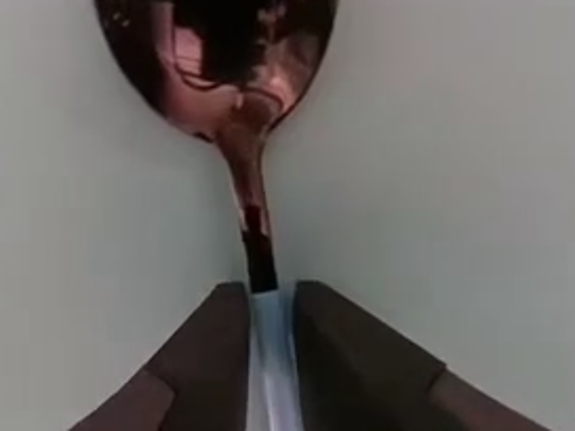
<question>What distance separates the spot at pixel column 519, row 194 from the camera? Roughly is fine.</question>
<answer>~130 millimeters.</answer>
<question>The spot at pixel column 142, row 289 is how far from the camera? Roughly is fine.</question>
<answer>~123 millimeters.</answer>
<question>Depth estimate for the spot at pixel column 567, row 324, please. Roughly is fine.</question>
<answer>~136 millimeters.</answer>
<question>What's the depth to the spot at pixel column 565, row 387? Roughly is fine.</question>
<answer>~139 millimeters.</answer>
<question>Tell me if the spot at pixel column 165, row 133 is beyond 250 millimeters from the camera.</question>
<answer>No.</answer>
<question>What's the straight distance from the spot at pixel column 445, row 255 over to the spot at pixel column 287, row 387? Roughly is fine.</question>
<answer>~38 millimeters.</answer>
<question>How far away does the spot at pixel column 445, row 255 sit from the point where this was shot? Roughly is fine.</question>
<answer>~130 millimeters.</answer>
